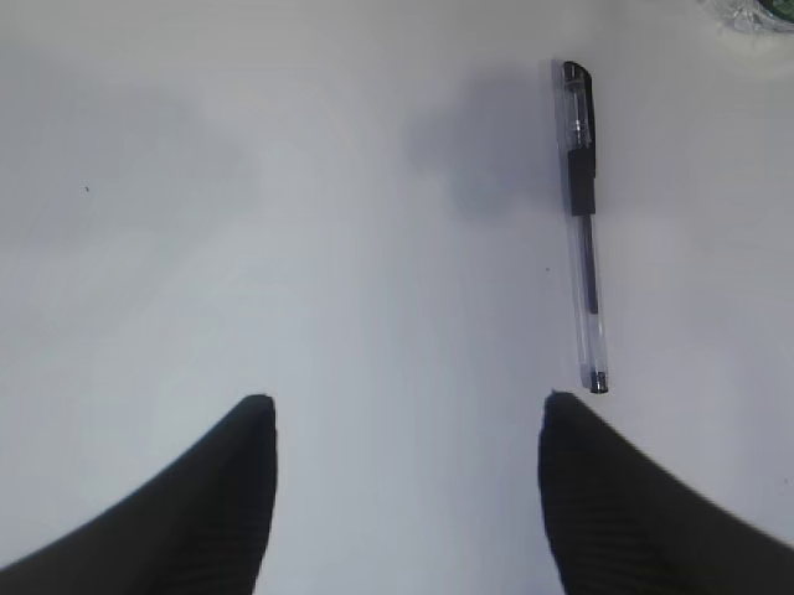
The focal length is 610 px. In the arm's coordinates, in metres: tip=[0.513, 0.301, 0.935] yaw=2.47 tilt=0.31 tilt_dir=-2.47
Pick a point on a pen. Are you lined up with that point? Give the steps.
Pen: pixel (577, 83)
Spot straight below the gripper: (378, 323)
Gap right in the picture ≈ 0.087 m
Gap up in the picture ≈ 0.109 m
Picture right, in the arm's axes = (cos(yaw), sin(yaw)) = (cos(2.47), sin(2.47)) = (-0.783, 0.622)
Picture up, in the arm's axes = (-sin(yaw), cos(yaw)) = (-0.622, -0.783)
Move = gap right * picture right + gap up * picture up = 0.087 * (-0.783, 0.622) + 0.109 * (-0.622, -0.783) = (-0.136, -0.031) m
Target = tip + move = (0.513, 0.301) + (-0.136, -0.031) = (0.377, 0.270) m
Length of the move = sqrt((-0.136)^2 + (-0.031)^2) = 0.139 m
Lined up (within 0.02 m)? 0.139 >= 0.02, so no
